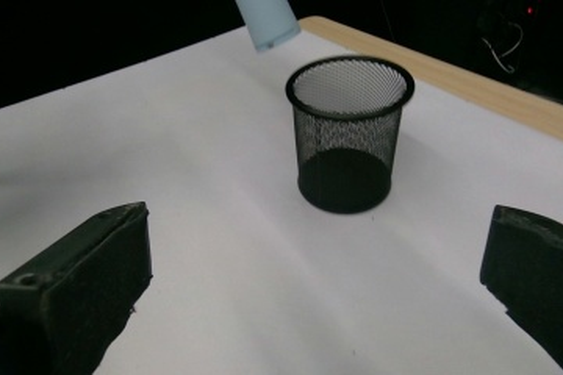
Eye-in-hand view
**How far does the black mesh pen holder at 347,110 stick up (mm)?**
97 mm

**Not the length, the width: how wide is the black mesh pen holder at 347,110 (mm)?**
71 mm

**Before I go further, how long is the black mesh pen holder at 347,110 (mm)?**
126 mm

